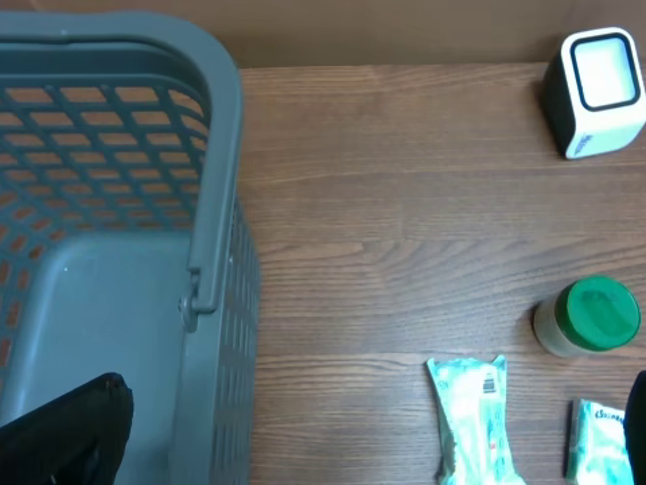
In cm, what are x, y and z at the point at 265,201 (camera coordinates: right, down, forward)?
(-6.6, -4.8, 52.5)

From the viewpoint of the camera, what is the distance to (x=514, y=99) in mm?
546

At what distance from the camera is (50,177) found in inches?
16.38

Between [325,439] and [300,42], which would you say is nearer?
[325,439]

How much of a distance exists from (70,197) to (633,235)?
0.60 m

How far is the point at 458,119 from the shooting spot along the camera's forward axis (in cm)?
54.2

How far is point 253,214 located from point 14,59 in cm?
27.5

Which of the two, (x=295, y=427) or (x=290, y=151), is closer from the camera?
(x=295, y=427)

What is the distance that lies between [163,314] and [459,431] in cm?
32.2

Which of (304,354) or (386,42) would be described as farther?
(386,42)

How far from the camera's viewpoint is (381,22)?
53.0cm

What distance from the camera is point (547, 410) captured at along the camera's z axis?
41.7cm

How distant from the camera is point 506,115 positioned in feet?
1.77

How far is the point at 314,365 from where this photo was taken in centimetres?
45.4

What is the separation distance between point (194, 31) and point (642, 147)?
1.753 feet

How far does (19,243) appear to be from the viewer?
457mm

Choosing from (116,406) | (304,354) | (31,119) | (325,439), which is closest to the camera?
(116,406)

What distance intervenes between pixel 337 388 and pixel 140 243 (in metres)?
0.27

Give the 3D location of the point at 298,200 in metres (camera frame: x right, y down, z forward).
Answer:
(-0.028, -0.050, 0.522)

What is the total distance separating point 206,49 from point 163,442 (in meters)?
0.36

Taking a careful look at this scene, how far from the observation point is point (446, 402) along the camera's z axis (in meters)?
0.41

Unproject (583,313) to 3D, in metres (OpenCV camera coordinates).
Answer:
(0.231, 0.063, 0.365)

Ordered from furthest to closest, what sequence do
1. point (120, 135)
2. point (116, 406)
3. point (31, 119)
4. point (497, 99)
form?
point (497, 99) → point (120, 135) → point (31, 119) → point (116, 406)
